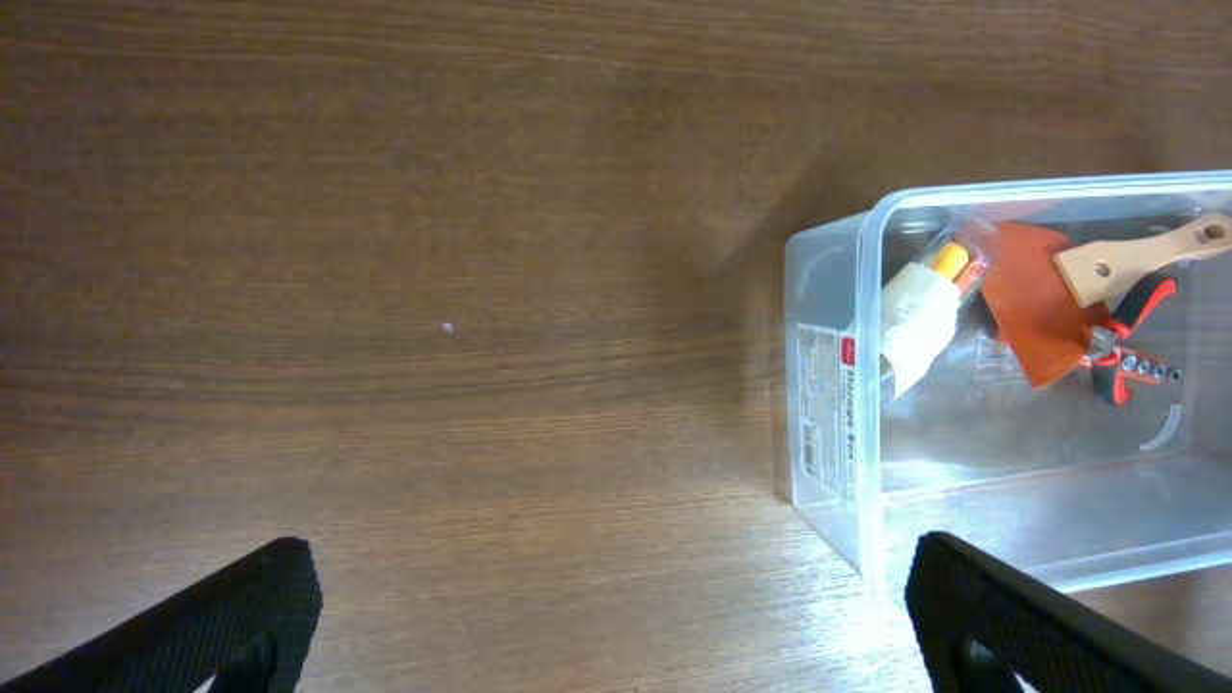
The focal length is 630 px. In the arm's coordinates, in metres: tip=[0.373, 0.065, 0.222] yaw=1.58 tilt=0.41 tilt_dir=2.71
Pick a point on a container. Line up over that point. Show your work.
Container: pixel (1080, 484)
Going straight down, the gripper lands at: (532, 374)
Offset right in the picture ≈ 0.356 m
Offset up in the picture ≈ -0.077 m
Picture right, in the arm's axes = (cos(yaw), sin(yaw)) = (cos(1.58), sin(1.58)) = (-0.009, 1.000)
Picture up, in the arm's axes = (-sin(yaw), cos(yaw)) = (-1.000, -0.009)
Move = offset right × picture right + offset up × picture up = 0.356 × (-0.009, 1.000) + (-0.077) × (-1.000, -0.009) = (0.074, 0.357) m
New position = tip + move = (0.373, 0.065) + (0.074, 0.357) = (0.447, 0.422) m
Length of the move = √(0.074² + 0.357²) = 0.365 m
Lined up already (within 0.02 m)? 0.365 ≥ 0.02, so no
